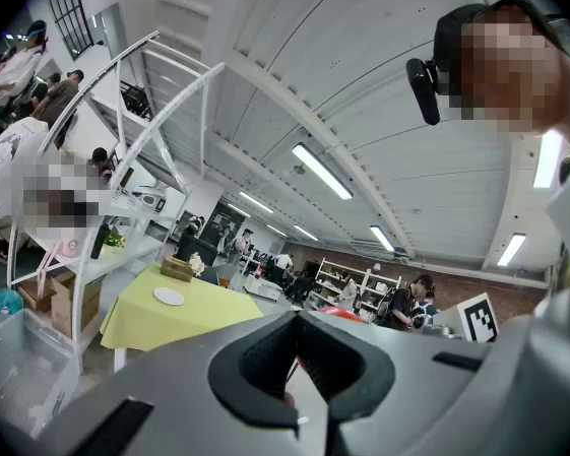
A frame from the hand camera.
Input: Give me the direct distance from point (383, 235) to the white plate @ (169, 297). (Unit: cm) Reply in plain English.
Output: About 359 cm apart.
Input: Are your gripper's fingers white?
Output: No, the gripper's fingers are black.
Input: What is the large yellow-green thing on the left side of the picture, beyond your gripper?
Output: It is a table covered with a yellow-green cloth.
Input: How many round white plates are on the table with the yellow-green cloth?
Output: There is one round white plate on that table.
